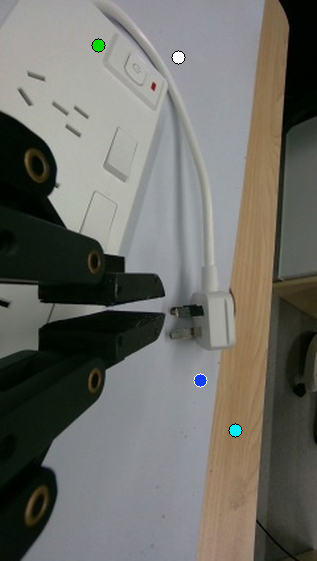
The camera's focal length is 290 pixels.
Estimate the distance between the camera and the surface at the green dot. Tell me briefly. Estimated at 16 centimetres.
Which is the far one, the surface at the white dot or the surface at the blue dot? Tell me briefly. I'd go with the surface at the white dot.
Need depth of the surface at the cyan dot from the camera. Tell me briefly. 25 centimetres, roughly.
